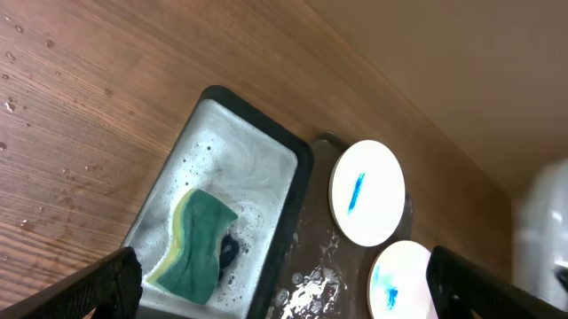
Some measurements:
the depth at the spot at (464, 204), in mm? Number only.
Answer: 753
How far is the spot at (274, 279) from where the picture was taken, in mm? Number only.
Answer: 395
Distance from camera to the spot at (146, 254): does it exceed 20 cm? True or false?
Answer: True.
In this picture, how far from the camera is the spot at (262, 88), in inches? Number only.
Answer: 17.6
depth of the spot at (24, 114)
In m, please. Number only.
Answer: 0.279
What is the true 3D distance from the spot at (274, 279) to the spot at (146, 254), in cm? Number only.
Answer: 17.0
